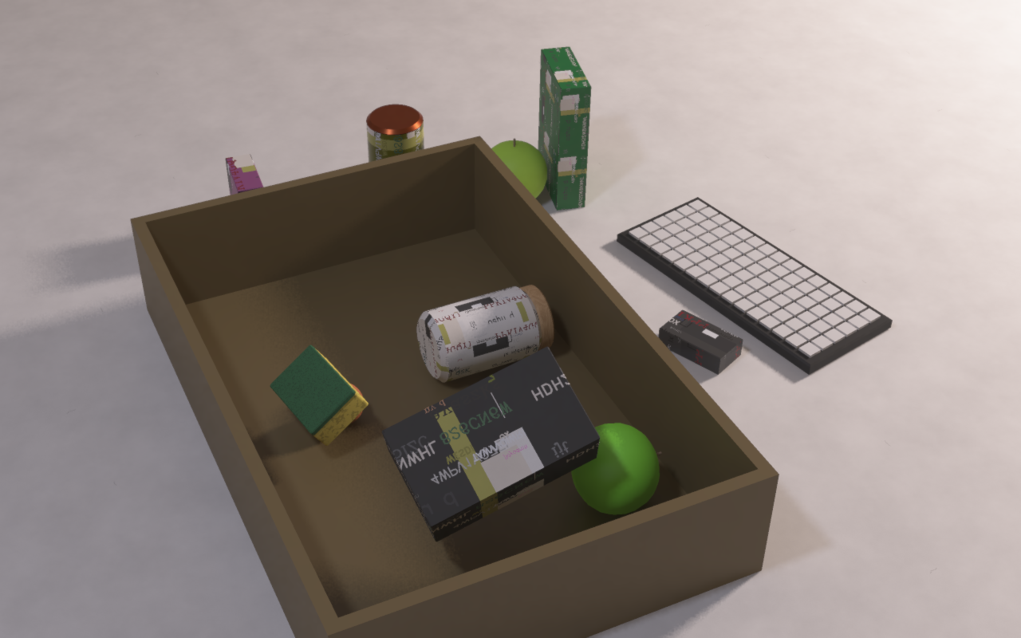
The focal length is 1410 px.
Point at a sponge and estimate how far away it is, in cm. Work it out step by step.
Pixel: (318, 395)
Edges: (297, 416), (340, 373)
Size in the image = sqrt((340 - 297)**2 + (416 - 373)**2) = 61 px
Real size ~ 5.7 cm
Distance = focal length * real size / size in the image = 1410 * 5.7 / 61 = 131.8 cm
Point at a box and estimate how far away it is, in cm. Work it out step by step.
Pixel: (492, 443)
Edges: (408, 487), (578, 398)
Size in the image = sqrt((578 - 408)**2 + (487 - 398)**2) = 192 px
Real size ~ 16.3 cm
Distance = focal length * real size / size in the image = 1410 * 16.3 / 192 = 119.7 cm
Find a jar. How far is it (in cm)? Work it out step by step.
Pixel: (484, 332)
Edges: (420, 351), (551, 312)
Size in the image = sqrt((551 - 420)**2 + (351 - 312)**2) = 137 px
Real size ~ 13.9 cm
Distance = focal length * real size / size in the image = 1410 * 13.9 / 137 = 143.1 cm
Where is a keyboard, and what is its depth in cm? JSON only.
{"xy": [755, 284], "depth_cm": 156.3}
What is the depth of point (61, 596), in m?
1.226
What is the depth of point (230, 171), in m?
1.600
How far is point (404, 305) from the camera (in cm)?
154.9
